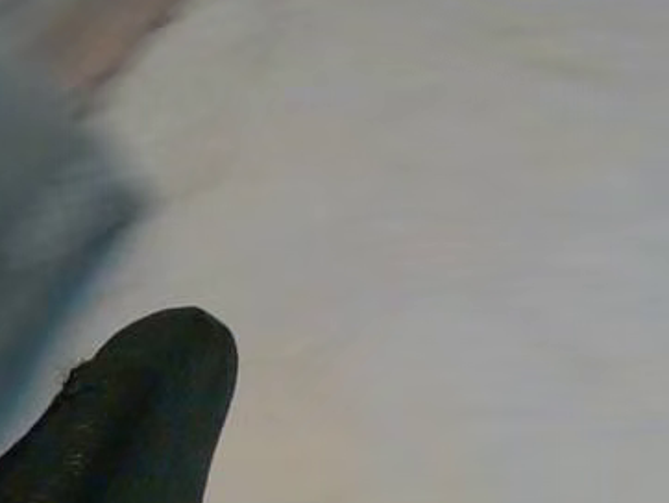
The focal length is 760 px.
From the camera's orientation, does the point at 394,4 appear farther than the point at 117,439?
Yes

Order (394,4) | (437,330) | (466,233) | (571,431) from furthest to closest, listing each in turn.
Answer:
1. (394,4)
2. (466,233)
3. (437,330)
4. (571,431)

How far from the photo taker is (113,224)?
1.875 ft

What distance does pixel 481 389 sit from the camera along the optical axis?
0.377 metres

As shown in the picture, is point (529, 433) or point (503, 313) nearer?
point (529, 433)

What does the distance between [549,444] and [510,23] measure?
1.923 feet

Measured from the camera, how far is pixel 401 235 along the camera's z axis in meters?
0.504

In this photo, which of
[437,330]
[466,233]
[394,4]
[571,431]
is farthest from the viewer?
[394,4]

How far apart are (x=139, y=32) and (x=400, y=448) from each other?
73.5 centimetres

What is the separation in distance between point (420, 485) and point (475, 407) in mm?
54

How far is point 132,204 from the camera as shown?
59.7cm

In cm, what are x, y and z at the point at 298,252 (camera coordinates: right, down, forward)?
(-2.3, 0.2, 50.8)

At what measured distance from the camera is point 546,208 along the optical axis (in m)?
0.505

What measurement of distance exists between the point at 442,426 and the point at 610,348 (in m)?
0.102

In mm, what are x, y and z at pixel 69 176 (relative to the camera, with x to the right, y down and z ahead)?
(-172, -48, 517)

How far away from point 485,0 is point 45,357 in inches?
25.05

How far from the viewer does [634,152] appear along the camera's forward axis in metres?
0.545

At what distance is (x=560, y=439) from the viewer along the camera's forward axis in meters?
0.342

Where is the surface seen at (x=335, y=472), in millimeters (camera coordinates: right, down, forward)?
(0, 103, 348)

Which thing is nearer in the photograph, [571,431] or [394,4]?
[571,431]

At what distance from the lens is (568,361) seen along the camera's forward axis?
15.08 inches

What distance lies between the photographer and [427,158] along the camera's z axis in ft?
1.929

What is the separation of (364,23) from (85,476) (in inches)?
33.65
